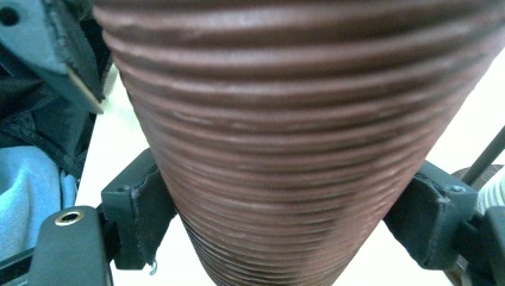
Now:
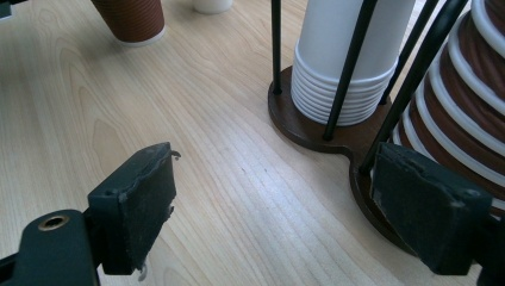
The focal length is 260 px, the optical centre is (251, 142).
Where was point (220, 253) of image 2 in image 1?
out of view
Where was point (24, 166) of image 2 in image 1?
hidden
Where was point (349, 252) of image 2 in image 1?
out of view
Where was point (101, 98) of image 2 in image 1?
hidden
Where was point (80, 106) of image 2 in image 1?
hidden
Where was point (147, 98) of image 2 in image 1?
hidden
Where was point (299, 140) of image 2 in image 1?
out of view
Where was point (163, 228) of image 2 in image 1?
out of view
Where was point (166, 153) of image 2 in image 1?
on the gripper
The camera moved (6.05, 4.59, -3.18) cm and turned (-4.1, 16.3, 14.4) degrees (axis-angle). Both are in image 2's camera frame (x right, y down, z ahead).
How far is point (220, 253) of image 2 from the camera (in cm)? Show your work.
Match in image 1: out of view, so can't triangulate
Depth by eye ≈ 17.1 cm
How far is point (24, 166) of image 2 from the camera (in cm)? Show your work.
Match in image 1: hidden, so can't triangulate
Depth by eye ≈ 21.9 cm
